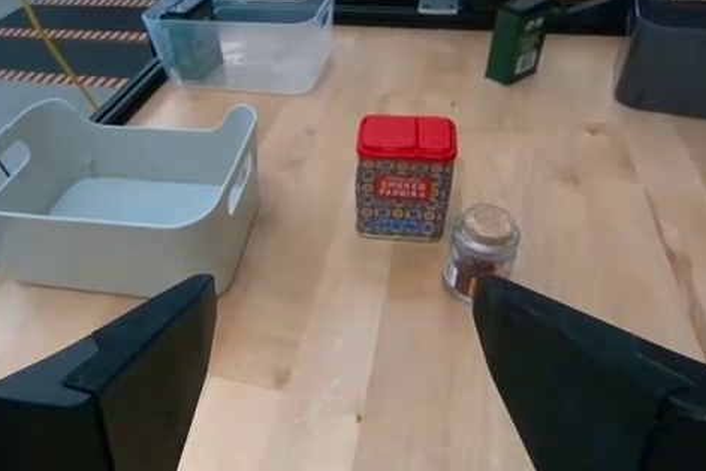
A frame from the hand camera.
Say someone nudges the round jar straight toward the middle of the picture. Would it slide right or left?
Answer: left
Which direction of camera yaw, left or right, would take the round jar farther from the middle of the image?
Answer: left
